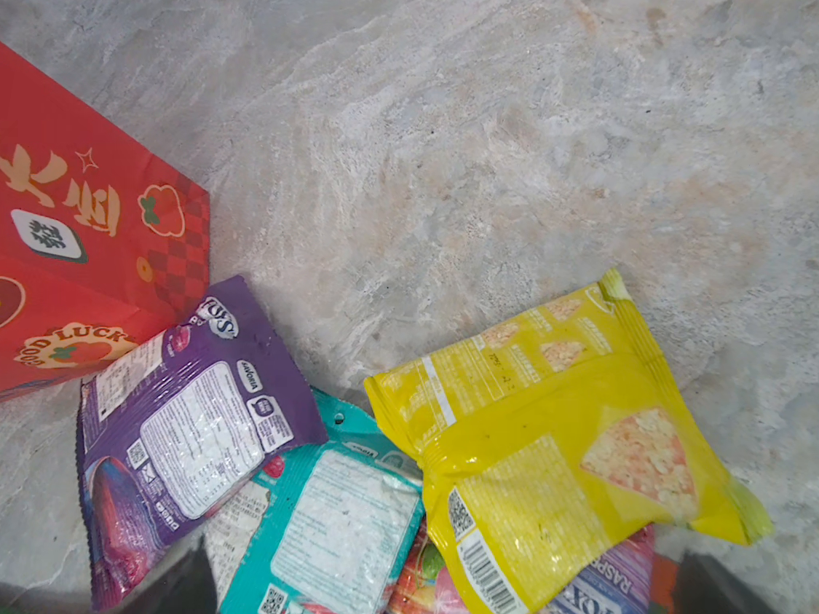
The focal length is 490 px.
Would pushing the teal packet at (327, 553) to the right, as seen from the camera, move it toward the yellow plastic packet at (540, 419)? yes
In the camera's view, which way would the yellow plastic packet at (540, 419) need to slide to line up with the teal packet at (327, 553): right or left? left
